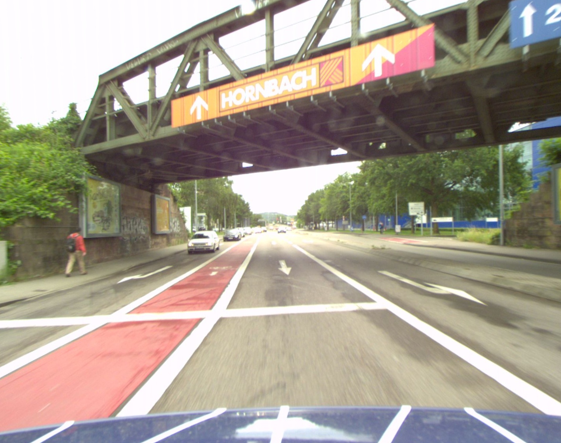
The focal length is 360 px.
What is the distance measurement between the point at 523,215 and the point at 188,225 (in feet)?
112

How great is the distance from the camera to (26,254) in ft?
39.1

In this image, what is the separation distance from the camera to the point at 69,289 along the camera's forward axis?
11.0m

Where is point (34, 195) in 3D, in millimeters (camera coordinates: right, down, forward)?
(-8288, -883, 12278)

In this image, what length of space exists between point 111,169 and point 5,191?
9.86 m

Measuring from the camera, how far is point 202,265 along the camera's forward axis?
16.5 meters

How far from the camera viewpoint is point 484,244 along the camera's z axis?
2158 centimetres

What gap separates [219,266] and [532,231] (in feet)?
51.9

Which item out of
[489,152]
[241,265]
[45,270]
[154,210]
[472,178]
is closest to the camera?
[45,270]

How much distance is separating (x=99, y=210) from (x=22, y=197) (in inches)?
175

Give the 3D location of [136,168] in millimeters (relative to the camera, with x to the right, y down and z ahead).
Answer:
(-8157, -2983, 20550)

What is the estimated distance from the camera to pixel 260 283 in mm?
10359

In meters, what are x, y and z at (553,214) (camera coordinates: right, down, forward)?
(13.08, -0.33, 17.04)

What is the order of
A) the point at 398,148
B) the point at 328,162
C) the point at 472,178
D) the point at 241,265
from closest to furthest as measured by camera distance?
the point at 241,265 → the point at 398,148 → the point at 328,162 → the point at 472,178

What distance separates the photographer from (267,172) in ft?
74.9

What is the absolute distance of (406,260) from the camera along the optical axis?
45.1ft

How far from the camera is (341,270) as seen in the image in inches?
484

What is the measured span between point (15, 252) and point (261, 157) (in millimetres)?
11719

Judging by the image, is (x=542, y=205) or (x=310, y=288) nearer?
(x=310, y=288)

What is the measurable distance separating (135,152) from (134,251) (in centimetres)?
696

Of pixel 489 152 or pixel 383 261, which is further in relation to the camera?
pixel 489 152

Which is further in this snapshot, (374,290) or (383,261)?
(383,261)

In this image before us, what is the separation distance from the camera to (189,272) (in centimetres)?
1422
